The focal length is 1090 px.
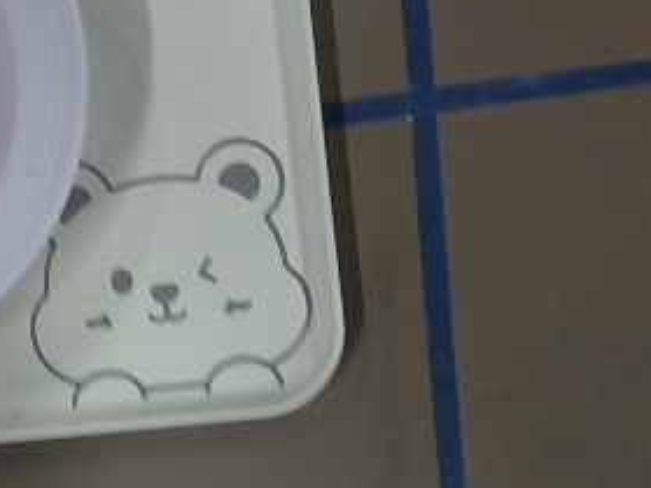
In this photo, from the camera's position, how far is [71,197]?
0.45 metres

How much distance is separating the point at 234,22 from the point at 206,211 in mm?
76

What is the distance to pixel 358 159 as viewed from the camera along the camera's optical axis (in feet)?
1.44

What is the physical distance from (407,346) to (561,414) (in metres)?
0.07

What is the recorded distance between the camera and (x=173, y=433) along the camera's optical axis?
0.44m

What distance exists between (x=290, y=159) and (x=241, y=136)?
0.02 m

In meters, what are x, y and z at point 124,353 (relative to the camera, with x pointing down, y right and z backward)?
(0.045, -0.082, -0.439)

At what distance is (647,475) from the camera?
0.42 m

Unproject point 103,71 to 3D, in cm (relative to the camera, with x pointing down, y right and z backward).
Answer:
(-7.0, -9.1, -45.0)

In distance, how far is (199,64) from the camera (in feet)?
1.46

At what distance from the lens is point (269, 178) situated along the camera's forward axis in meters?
0.44

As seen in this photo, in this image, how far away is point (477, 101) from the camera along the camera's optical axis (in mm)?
435

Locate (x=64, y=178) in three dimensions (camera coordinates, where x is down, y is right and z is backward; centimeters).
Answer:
(-2.6, -10.3, -42.9)

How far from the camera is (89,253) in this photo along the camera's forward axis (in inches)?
17.51

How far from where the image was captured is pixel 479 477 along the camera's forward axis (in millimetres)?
425

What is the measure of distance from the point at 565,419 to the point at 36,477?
216 mm

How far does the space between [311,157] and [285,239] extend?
0.110 ft

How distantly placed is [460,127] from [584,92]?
0.157 feet
